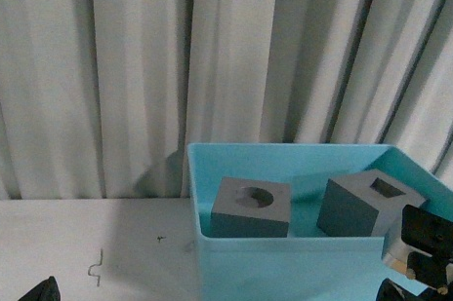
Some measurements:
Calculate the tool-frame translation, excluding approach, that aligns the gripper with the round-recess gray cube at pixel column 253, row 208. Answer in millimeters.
Move 81 millimetres right and 158 millimetres down.
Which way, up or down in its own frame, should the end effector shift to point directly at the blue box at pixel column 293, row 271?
Move the gripper down.
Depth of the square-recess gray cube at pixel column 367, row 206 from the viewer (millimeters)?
Around 475 millimetres.
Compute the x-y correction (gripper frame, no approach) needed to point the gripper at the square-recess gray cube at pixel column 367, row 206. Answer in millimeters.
You'd move 228 millimetres right and 174 millimetres down.
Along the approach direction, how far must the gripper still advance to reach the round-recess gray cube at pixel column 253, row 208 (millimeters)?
300 millimetres from the fingertips.
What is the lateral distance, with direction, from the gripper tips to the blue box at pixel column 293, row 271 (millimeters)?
Roughly 115 millimetres right.
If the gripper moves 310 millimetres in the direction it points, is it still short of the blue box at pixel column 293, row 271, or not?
Nope.
